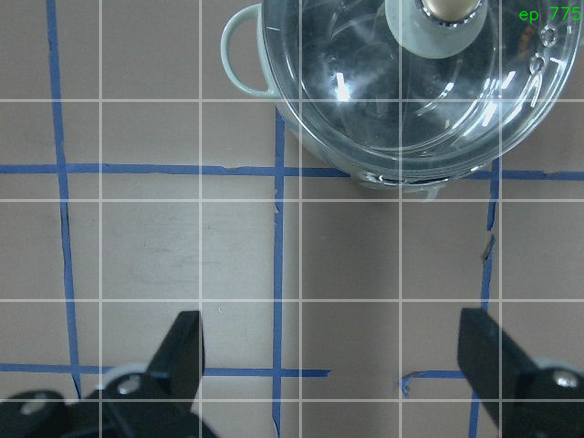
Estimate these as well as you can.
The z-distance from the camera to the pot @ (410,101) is 40.1 cm.
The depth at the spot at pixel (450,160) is 33.5 cm.
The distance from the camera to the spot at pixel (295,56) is 34.1 cm.
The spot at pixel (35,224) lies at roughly 47.2 cm from the camera.
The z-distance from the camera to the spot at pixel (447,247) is 47.6 cm.
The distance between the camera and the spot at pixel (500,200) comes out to 46.9 cm.
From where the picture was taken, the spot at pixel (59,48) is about 44.7 cm away.
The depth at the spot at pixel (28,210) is 47.0 cm.
